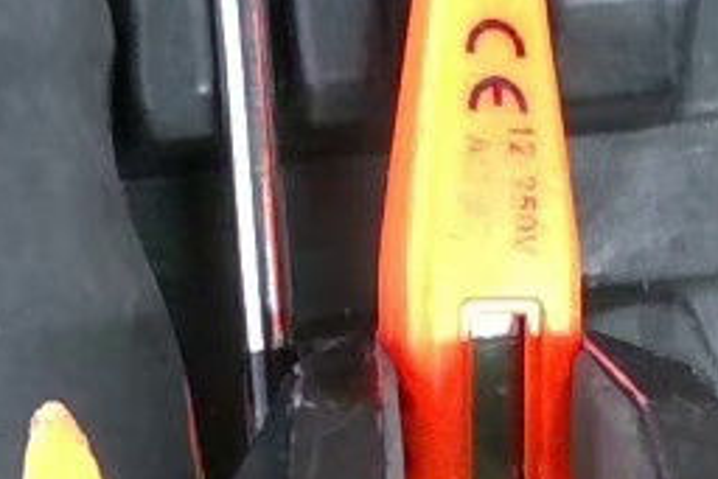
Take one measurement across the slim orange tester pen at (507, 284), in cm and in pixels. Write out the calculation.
True size: about 1.7 cm
Edge pixels: (380, 284), (579, 284)
Apparent size = 579 - 380 = 199 px
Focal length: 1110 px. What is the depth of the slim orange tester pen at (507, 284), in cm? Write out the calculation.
Distance = focal length * true size / apparent size = 1110 * 1.7 / 199 = 9.5 cm
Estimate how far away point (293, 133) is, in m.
0.110
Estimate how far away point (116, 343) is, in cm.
10.3
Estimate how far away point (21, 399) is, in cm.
10.1
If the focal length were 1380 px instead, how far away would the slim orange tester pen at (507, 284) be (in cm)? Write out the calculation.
Distance = focal length * true size / apparent size = 1380 * 1.7 / 199 = 11.8 cm
